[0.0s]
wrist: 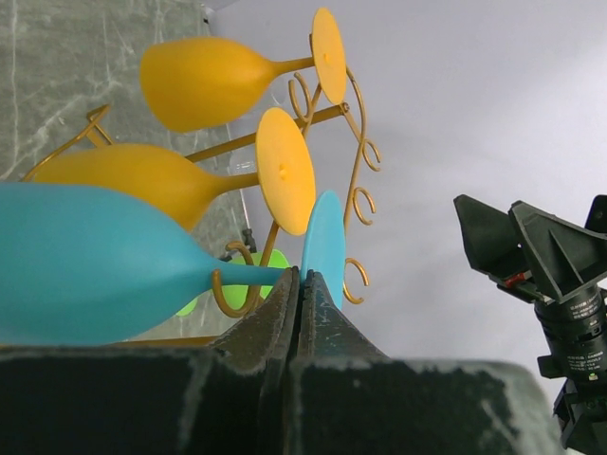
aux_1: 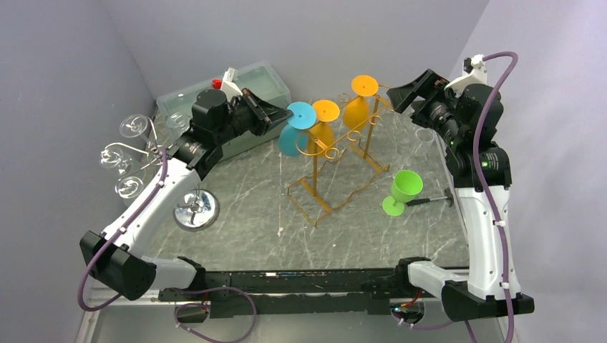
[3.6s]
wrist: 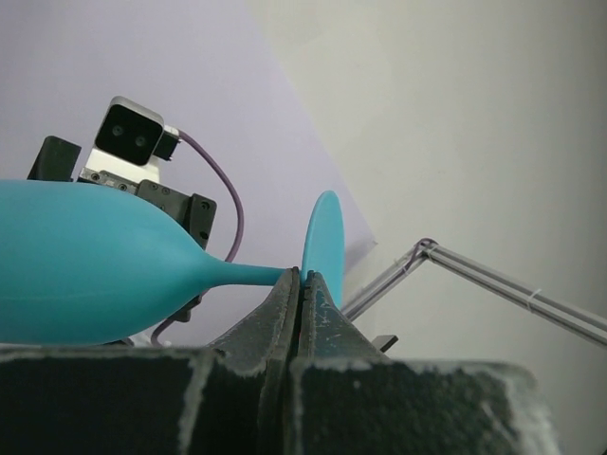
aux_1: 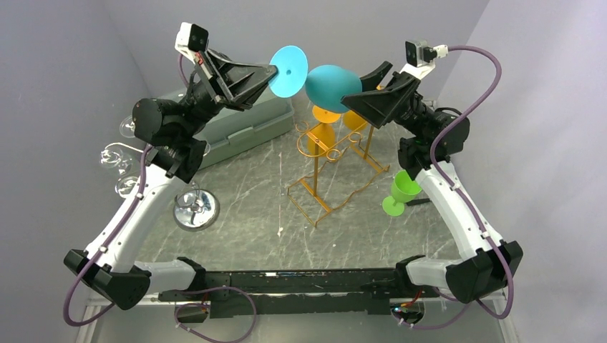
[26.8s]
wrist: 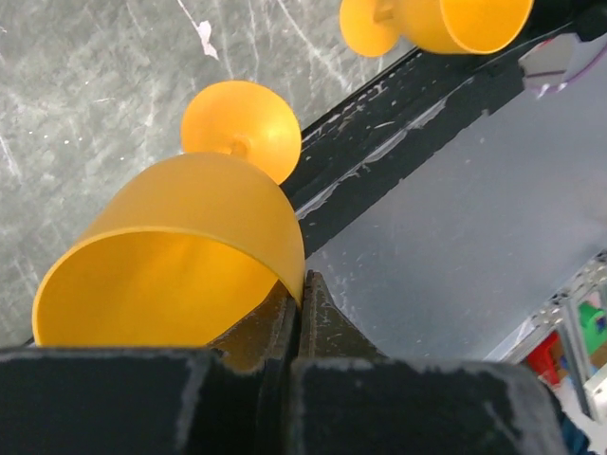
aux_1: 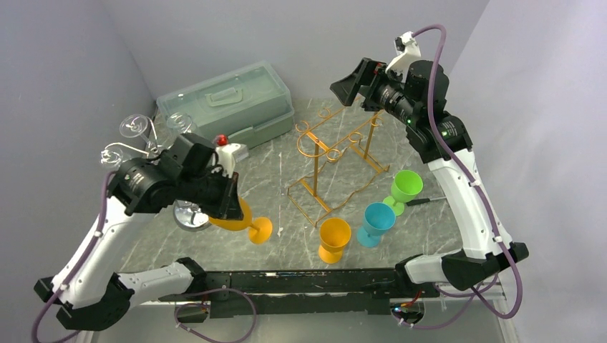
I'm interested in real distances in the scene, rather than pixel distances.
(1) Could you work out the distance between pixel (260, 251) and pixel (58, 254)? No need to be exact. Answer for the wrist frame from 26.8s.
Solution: Just about 35 cm.
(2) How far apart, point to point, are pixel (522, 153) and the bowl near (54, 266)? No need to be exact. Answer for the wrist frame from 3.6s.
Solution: I get 134 cm.
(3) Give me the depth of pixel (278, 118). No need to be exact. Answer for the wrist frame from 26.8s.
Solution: It's roughly 25 cm from the lens.
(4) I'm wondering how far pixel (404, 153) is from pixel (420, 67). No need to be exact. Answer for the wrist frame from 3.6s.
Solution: 21 cm or so.
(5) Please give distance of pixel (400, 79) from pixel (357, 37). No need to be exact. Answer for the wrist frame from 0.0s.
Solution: Roughly 11 cm in a straight line.
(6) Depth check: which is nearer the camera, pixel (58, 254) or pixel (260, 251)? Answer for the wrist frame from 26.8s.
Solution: The closer one is pixel (260, 251).
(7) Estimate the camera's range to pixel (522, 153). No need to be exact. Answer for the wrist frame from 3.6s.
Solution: Pixel (522, 153) sits about 122 cm away.
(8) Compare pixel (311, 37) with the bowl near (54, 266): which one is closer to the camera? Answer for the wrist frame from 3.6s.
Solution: The bowl near (54, 266) is closer.
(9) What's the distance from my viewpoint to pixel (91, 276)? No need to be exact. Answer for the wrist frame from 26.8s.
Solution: Pixel (91, 276) sits about 13 cm away.
